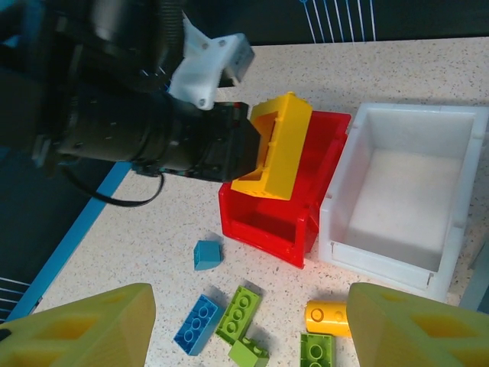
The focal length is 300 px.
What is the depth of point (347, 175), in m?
0.32
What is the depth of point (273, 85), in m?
0.55
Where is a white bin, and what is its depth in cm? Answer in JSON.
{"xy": [394, 208], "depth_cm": 34.8}
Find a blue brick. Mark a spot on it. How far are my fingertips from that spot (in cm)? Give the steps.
Where the fingertips would meet: at (250, 297), depth ≈ 9.3 cm
Blue brick: at (192, 336), depth ≈ 35.5 cm
Forward = object depth − fingertip depth = 35.5 − 9.3 = 26.2 cm
Right of the fingertips ≈ -6.4 cm
Down from the fingertips ≈ 14.5 cm
Total distance = √(forward² + right² + down²) = √(26.2² + (-6.4)² + 14.5²) = 30.6 cm
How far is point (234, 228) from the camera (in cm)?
38.6
